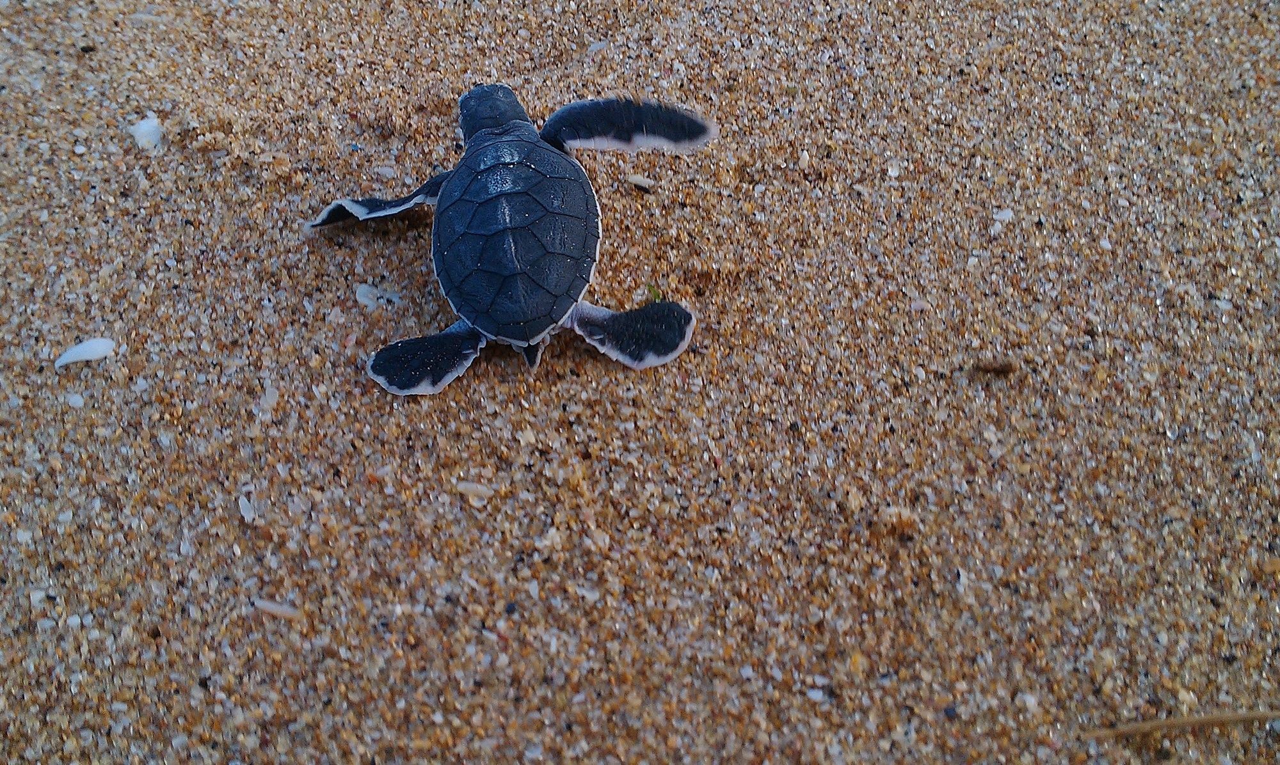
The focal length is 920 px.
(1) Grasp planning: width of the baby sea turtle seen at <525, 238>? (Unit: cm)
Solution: 7.9 centimetres
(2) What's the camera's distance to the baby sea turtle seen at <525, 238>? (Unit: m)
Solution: 0.196 metres
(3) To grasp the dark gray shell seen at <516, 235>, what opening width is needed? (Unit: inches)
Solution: 1.4 inches
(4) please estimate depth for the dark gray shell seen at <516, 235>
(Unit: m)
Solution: 0.195 metres
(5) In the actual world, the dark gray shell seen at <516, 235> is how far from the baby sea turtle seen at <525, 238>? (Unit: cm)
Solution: 0.2 centimetres
